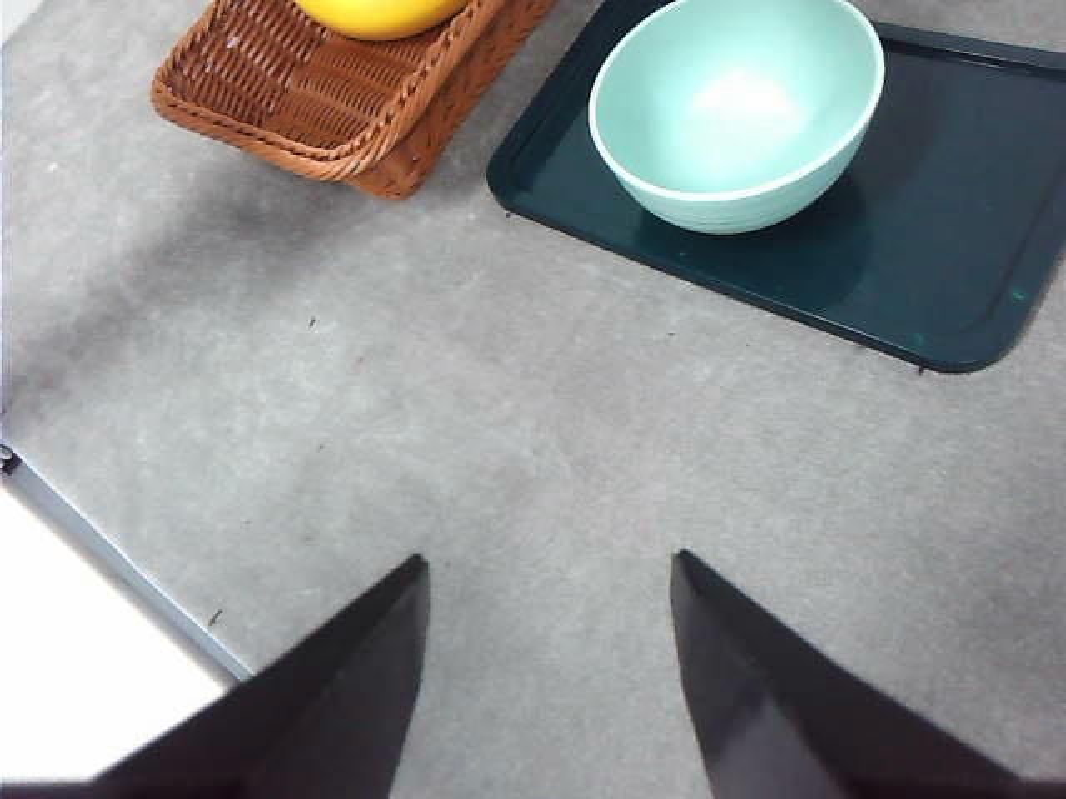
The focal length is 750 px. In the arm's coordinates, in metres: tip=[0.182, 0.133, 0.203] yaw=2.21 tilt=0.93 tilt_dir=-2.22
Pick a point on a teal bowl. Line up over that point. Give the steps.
Teal bowl: at (730, 107)
Where the gripper would land: (715, 710)
Gap right in the image ≈ 0.038 m
Gap up in the image ≈ 0.269 m
Image right, in the arm's axes = (cos(yaw), sin(yaw)) = (cos(2.21), sin(2.21)) = (-0.597, 0.803)
Image up, in the arm's axes = (-sin(yaw), cos(yaw)) = (-0.803, -0.597)
Move = gap right × image right + gap up × image up = 0.038 × (-0.597, 0.803) + 0.269 × (-0.803, -0.597) = (-0.239, -0.130) m
Goal = tip + move = (0.182, 0.133) + (-0.239, -0.130) = (-0.057, 0.003) m
Distance to move = √((-0.239)² + (-0.130)²) = 0.272 m
Lined up before moving (within 0.02 m)? 0.272 ≥ 0.02, so no
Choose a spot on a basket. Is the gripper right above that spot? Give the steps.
Basket: at (330, 107)
Where the gripper would land: (715, 710)
Gap right in the image ≈ -0.197 m
Gap up in the image ≈ 0.351 m
Image right, in the arm's axes = (cos(yaw), sin(yaw)) = (cos(2.21), sin(2.21)) = (-0.597, 0.803)
Image up, in the arm's axes = (-sin(yaw), cos(yaw)) = (-0.803, -0.597)
Move = gap right × image right + gap up × image up = -0.197 × (-0.597, 0.803) + 0.351 × (-0.803, -0.597) = (-0.164, -0.368) m
Goal = tip + move = (0.182, 0.133) + (-0.164, -0.368) = (0.018, -0.235) m
Distance to move = √((-0.164)² + (-0.368)²) = 0.403 m
Lined up (within 0.02 m)? 0.403 ≥ 0.02, so no
